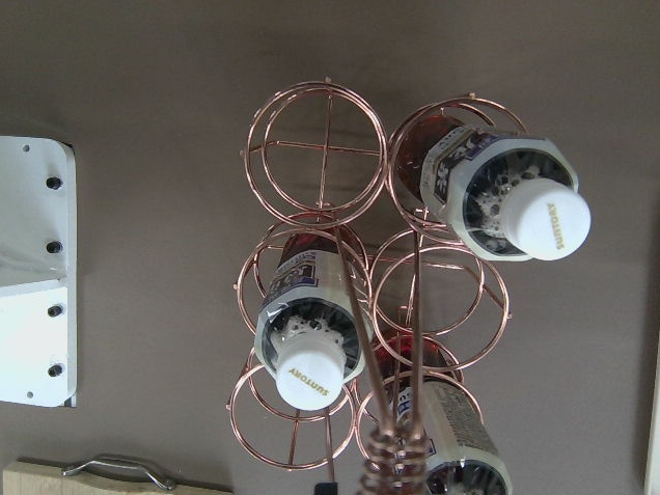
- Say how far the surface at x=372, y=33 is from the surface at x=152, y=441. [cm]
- Approximately 44.2 cm.
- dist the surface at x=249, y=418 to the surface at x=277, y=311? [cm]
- Approximately 25.0 cm.
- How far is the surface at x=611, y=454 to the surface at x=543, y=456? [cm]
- Approximately 6.1 cm.
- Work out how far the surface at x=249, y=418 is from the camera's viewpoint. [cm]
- Approximately 47.2 cm.
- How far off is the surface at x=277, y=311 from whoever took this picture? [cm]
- Approximately 26.6 cm.
